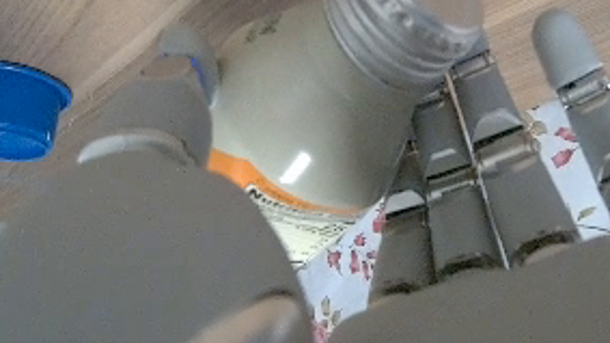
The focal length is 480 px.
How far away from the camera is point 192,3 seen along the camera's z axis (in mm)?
313

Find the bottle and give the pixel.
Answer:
(305, 91)

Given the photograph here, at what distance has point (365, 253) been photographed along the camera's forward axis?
2.070 feet

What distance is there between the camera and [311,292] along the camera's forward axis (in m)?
0.693

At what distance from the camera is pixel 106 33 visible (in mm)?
342

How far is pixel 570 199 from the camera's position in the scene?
44.0 cm

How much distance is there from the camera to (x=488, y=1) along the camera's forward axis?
312 mm

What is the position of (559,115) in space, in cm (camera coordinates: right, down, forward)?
(26.0, -5.3, 45.8)

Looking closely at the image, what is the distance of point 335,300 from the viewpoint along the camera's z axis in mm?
658

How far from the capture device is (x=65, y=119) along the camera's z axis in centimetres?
46.5

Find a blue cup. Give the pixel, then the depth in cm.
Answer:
[5, 108], 37.4 cm
